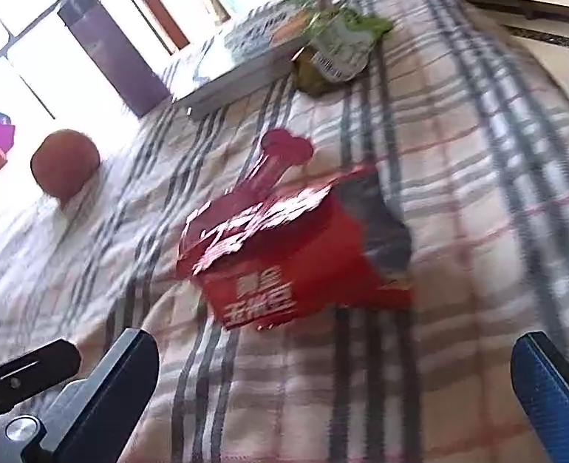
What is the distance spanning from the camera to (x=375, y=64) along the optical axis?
0.305 meters

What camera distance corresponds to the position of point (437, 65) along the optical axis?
256 millimetres

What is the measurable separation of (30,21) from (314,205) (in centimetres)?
354.7

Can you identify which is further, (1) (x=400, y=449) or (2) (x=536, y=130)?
(2) (x=536, y=130)

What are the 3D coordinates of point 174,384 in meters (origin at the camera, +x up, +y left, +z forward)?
(-0.070, 0.051, 0.196)

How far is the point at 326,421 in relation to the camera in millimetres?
147

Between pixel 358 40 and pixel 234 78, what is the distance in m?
0.120

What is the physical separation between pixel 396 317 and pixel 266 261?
5.4cm

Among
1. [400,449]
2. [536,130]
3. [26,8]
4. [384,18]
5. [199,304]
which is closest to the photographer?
[400,449]

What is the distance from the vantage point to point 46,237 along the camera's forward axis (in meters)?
0.452

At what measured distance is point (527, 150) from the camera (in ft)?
0.547

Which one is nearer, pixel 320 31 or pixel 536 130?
pixel 536 130

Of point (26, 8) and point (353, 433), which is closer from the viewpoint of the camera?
point (353, 433)

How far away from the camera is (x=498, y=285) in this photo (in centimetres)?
14.1

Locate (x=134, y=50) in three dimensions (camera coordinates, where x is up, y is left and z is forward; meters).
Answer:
(0.232, 0.201, 0.540)

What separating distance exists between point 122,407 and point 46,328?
25.7 centimetres

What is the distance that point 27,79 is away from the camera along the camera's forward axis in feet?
9.395

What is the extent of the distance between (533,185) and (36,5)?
3587 mm

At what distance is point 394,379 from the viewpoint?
0.143 m

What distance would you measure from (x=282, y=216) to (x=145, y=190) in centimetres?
26.1

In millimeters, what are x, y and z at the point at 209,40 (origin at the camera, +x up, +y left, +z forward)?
(290, 120, 648)

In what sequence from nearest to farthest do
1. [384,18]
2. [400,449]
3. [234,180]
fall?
[400,449], [234,180], [384,18]

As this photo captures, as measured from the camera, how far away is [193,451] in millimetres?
166
